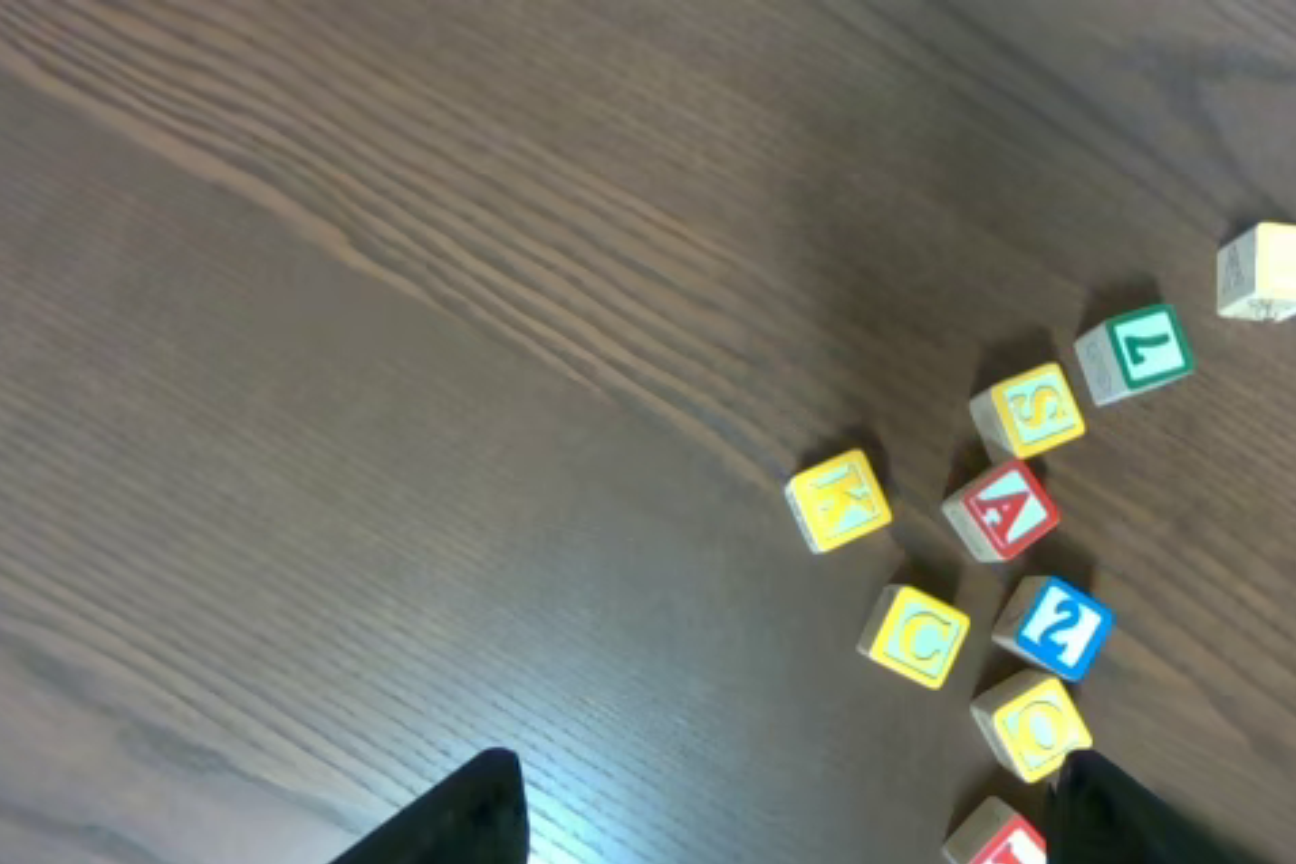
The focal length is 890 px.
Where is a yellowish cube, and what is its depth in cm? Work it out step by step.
Pixel: (838, 501)
Edges: (796, 520), (875, 484)
Apparent size = √((875 − 796)² + (520 − 484)²) = 87 px
Real size ≈ 3.2 cm
Depth = focal length × real size ÷ apparent size = 890 × 3.2 ÷ 87 = 32.7 cm
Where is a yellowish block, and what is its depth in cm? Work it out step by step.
Pixel: (1272, 267)
Edges: (1272, 224), (1272, 319)
Apparent size = 319 − 224 = 95 px
Real size ≈ 3.8 cm
Depth = focal length × real size ÷ apparent size = 890 × 3.8 ÷ 95 = 35.6 cm
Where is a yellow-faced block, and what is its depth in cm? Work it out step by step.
Pixel: (1025, 411)
Edges: (982, 433), (1072, 395)
Apparent size = √((1072 − 982)² + (433 − 395)²) = 98 px
Real size ≈ 3.7 cm
Depth = focal length × real size ÷ apparent size = 890 × 3.7 ÷ 98 = 33.6 cm
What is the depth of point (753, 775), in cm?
34.6
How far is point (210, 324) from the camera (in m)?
0.347
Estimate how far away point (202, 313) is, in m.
0.347
